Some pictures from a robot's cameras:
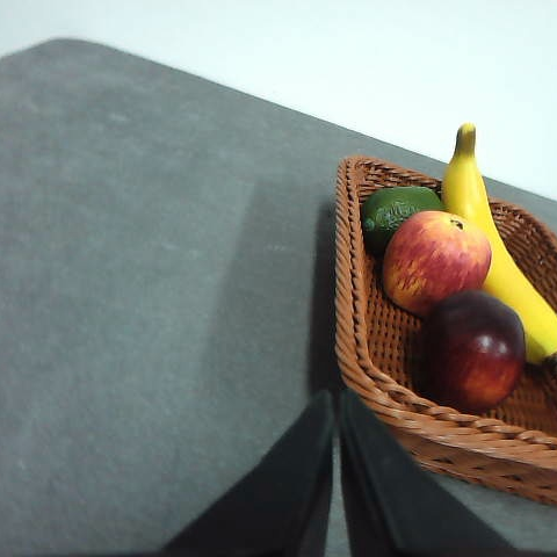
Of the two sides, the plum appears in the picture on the right.
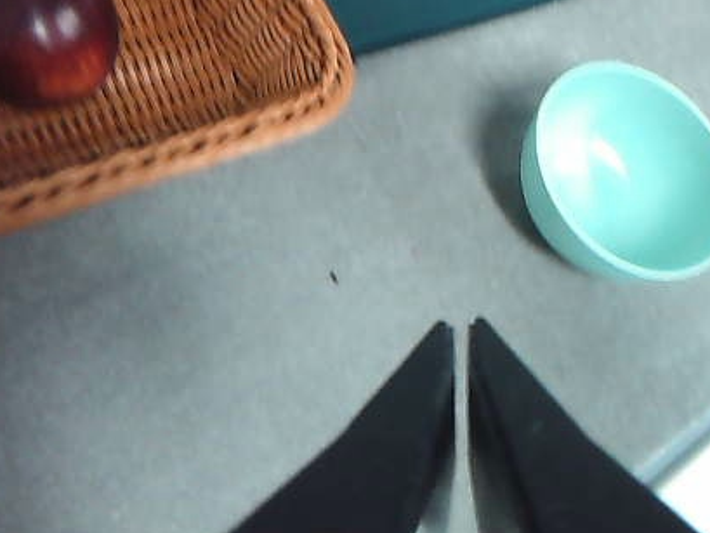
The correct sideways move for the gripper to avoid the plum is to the right.
